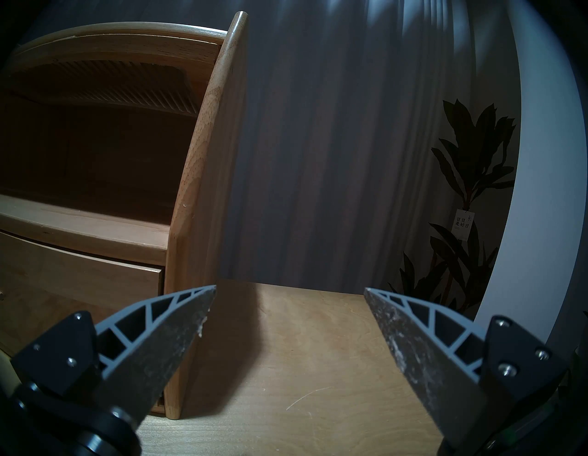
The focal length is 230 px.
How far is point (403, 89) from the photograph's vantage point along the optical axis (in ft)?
3.374

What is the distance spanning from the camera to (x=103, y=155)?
16.63 inches

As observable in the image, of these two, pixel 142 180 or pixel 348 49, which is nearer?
pixel 142 180

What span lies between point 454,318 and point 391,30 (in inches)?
58.50

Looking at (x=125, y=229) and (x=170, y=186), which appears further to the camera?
(x=170, y=186)

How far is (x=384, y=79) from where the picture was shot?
1.011 m

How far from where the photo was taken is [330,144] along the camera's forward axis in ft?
3.365

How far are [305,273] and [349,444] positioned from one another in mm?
932

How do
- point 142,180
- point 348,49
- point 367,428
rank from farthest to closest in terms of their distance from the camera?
point 348,49
point 142,180
point 367,428

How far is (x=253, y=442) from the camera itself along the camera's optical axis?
0.567 ft

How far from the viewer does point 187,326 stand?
0.083 metres

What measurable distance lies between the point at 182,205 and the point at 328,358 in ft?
0.984

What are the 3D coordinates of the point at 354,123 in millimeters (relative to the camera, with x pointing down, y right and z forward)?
(-488, 305, 1026)

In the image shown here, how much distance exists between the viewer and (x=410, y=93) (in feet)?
3.394

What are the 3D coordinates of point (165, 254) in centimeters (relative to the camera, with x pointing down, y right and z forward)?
(2.0, -8.7, 15.0)

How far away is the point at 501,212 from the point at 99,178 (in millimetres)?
1668

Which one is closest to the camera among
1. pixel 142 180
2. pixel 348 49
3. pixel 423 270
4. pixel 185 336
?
pixel 185 336

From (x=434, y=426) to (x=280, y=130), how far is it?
1056mm

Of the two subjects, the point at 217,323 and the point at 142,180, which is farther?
the point at 142,180

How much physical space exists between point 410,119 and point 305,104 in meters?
0.548

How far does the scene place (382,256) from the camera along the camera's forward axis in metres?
1.157

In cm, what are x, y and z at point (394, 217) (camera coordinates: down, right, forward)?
(-4.7, 53.9, 112.9)

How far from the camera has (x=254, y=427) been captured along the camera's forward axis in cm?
19.0
